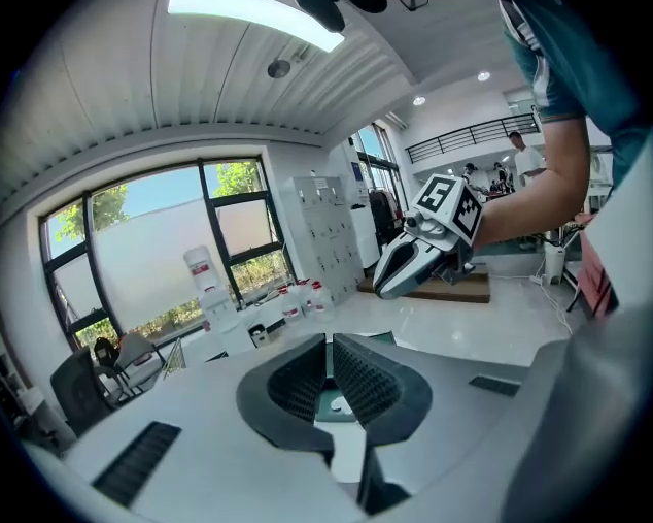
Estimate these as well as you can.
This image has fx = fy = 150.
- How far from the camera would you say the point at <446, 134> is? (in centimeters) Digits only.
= 483.3
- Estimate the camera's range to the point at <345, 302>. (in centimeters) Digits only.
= 257.8
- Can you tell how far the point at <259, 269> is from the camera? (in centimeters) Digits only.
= 254.1
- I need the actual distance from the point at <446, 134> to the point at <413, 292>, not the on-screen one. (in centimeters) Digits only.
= 802.3
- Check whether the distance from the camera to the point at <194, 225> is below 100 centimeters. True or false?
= false
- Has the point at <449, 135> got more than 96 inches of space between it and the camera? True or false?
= true
